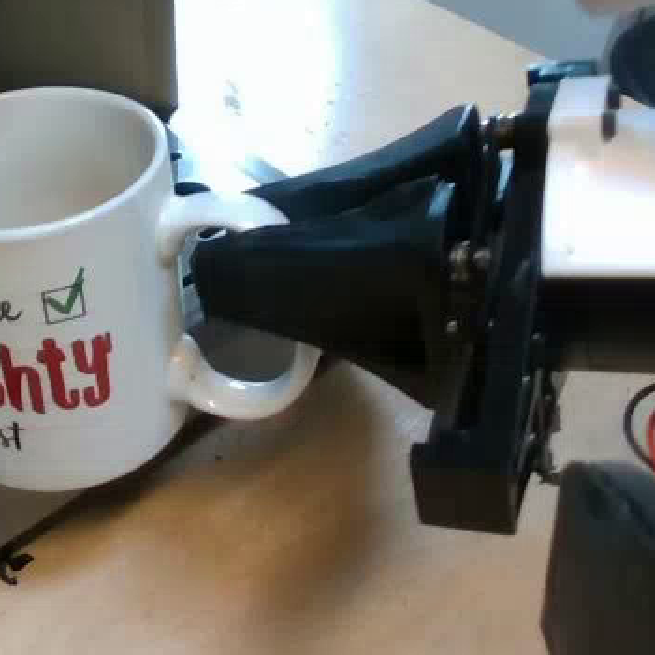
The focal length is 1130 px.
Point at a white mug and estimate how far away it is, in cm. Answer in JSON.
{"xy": [25, 281], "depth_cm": 28.1}
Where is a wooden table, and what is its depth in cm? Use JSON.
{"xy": [343, 581], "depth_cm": 40.0}
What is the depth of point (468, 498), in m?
0.225
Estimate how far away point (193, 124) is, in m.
0.514
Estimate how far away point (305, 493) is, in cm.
42.9
